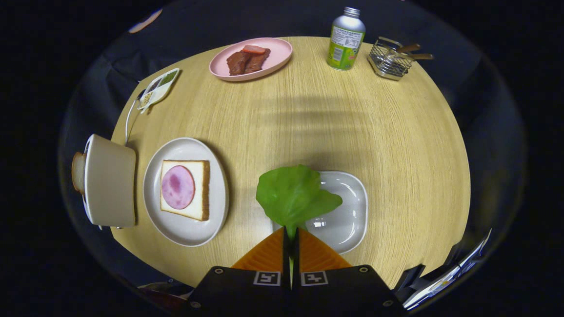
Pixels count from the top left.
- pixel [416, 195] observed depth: 197 mm
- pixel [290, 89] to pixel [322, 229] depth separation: 83 mm
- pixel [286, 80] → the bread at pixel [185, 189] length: 305 mm
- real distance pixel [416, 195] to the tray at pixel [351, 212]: 134 mm
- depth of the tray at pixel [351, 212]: 207 mm
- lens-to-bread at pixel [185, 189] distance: 225 mm
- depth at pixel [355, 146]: 238 mm
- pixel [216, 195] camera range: 234 mm
